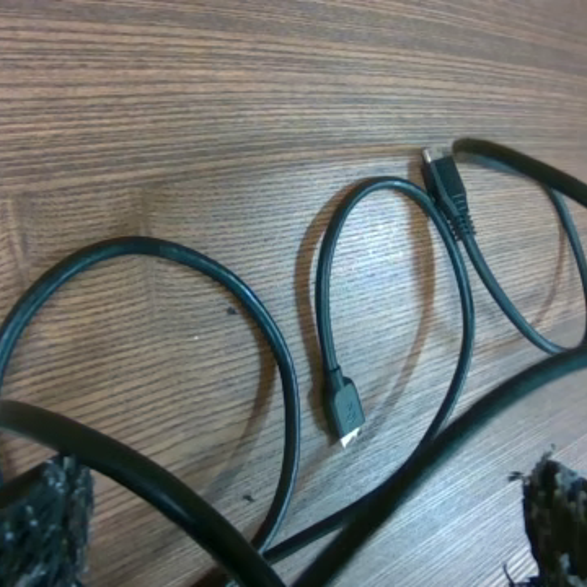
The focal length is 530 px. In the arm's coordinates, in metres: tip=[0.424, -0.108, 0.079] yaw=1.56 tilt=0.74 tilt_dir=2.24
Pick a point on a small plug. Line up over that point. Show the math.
Small plug: at (339, 392)
Spot straight below the gripper: (145, 393)
Error right in the picture ≈ 0.076 m
Error up in the picture ≈ -0.007 m
Picture right, in the arm's axes = (cos(yaw), sin(yaw)) = (cos(1.56), sin(1.56)) = (0.011, 1.000)
Picture up, in the arm's axes = (-sin(yaw), cos(yaw)) = (-1.000, 0.011)
Move = error right × picture right + error up × picture up = 0.076 × (0.011, 1.000) + (-0.007) × (-1.000, 0.011) = (0.008, 0.076) m
Goal = tip + move = (0.424, -0.108) + (0.008, 0.076) = (0.432, -0.032) m
Distance to move = √(0.008² + 0.076²) = 0.076 m
Lined up already (within 0.02 m)? 0.076 ≥ 0.02, so no
